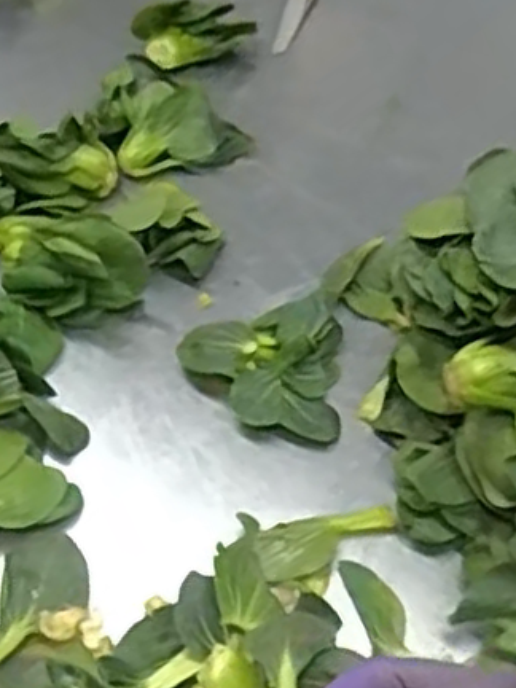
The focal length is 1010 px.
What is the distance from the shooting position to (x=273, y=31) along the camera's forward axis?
39.03 inches

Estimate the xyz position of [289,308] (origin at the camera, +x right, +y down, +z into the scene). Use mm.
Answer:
(22, -25, 755)

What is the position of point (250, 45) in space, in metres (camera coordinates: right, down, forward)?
(-0.009, -0.277, 0.980)

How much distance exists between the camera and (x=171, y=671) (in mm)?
582

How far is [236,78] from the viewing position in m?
0.969

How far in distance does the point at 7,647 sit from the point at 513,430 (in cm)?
33.2

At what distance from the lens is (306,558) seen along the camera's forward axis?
0.642 metres

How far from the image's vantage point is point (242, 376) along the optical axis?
713 mm

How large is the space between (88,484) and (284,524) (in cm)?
14.3

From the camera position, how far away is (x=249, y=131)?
920 millimetres

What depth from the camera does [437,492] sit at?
2.103 ft

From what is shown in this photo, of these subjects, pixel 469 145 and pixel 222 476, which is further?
pixel 469 145

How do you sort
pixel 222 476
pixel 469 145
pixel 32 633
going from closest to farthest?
pixel 32 633
pixel 222 476
pixel 469 145

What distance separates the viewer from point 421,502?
650mm

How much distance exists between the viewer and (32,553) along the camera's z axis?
0.650 metres

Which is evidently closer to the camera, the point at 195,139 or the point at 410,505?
the point at 410,505

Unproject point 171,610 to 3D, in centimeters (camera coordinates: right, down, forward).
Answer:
(-5.4, 16.6, 61.5)

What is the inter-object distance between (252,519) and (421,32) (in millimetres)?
537

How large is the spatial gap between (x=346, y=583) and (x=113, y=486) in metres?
0.173

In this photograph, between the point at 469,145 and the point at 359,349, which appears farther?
the point at 469,145

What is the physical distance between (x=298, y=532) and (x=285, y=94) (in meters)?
0.464

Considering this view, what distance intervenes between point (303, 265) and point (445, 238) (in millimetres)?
184

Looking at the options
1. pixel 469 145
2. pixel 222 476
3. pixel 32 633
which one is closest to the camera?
pixel 32 633
